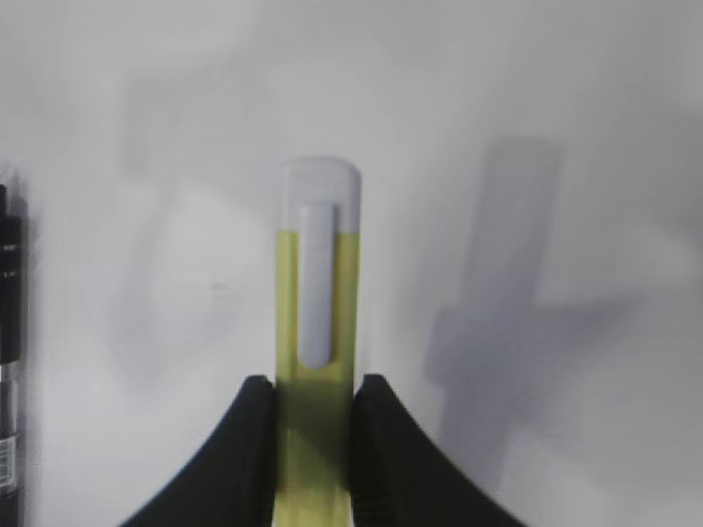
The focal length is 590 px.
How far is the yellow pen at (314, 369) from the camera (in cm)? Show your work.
True size ≈ 1.4 cm
Edge pixels: (277, 368), (353, 371)
Apparent size = √((353 − 277)² + (371 − 368)²) = 76 px
Depth = focal length × true size ÷ apparent size = 590 × 1.4 ÷ 76 = 10.9 cm
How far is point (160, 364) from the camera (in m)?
0.175
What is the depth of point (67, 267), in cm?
17.5
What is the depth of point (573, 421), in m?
0.157
